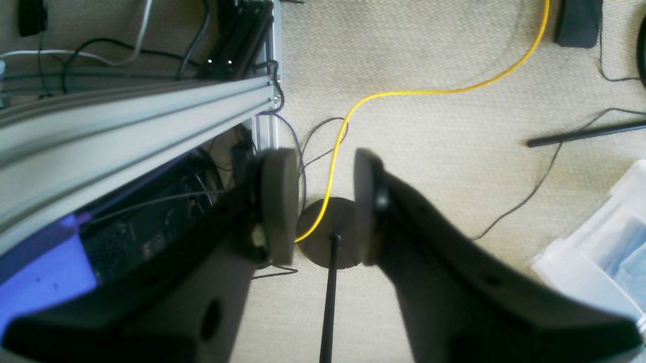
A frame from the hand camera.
1. Pixel [409, 256] is how far from the camera?
7.7 centimetres.
2. Which sits closer to the camera, pixel [450, 23] or pixel [608, 212], in this frame?
Pixel [450, 23].
3. Is the aluminium frame rail near [126, 116] set back farther from the camera than pixel [618, 234]? Write 1 for yes and 0 for no.
0
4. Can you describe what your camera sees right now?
I'm looking down past my dark, blurry gripper at a beige, textured floor crossed by a bright yellow cable and several thin dark ones. A round black base with a thin black pole sits between my fingers, and silvery metal rails and dark equipment are on the left. A translucent white plastic container is at the right edge.
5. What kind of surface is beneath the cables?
A beige, textured floor
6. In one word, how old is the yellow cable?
Unknown
7. Compare the depth of pixel [146, 116] and pixel [488, 35]; which is closer to the camera?
Pixel [146, 116].
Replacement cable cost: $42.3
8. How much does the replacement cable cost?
The replacement cable costs $42.3.
